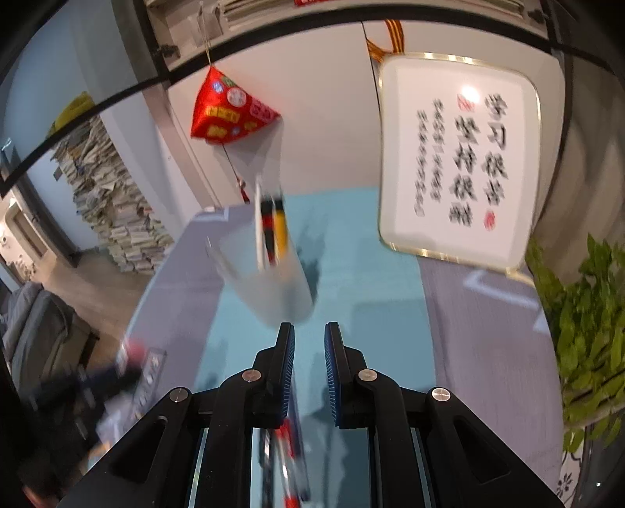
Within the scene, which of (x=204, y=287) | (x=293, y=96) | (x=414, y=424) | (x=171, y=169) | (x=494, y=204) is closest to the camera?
(x=414, y=424)

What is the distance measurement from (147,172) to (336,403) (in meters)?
0.81

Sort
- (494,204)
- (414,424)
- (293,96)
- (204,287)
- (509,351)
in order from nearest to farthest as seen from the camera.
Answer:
1. (414,424)
2. (509,351)
3. (494,204)
4. (204,287)
5. (293,96)

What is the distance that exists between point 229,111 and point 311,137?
0.688 feet

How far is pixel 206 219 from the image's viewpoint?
45.7 centimetres

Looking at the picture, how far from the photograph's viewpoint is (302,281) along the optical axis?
0.23 meters

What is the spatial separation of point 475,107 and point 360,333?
0.899 feet

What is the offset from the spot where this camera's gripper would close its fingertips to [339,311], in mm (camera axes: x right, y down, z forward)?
(29, 11, 125)

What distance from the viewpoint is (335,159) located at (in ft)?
1.84

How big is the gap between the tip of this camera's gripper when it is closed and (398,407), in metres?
0.07

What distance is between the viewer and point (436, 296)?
23.3cm

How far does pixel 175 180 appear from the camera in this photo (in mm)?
601

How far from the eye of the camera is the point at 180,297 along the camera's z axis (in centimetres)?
32.4

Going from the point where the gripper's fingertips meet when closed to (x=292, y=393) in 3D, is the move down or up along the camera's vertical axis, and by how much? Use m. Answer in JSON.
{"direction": "down", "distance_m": 0.083}

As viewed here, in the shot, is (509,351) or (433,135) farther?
(433,135)

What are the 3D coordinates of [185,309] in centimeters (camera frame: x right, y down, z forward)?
(-17.8, 6.0, 30.6)

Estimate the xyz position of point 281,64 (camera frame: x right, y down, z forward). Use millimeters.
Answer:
(-64, -441, 385)

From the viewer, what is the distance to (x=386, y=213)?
0.902ft

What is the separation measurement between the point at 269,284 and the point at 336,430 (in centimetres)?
14.1

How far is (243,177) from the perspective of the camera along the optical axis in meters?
0.65

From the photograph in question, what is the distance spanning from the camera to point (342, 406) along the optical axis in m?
0.07

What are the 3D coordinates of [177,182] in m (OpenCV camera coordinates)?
(-0.398, -0.251, 0.607)

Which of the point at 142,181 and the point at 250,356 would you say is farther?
the point at 142,181

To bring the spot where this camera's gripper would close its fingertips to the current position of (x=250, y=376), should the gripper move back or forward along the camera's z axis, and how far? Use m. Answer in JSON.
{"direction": "back", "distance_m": 0.052}

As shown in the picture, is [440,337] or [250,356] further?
[250,356]

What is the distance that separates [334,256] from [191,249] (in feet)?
0.86

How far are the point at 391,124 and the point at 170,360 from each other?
39.1 centimetres
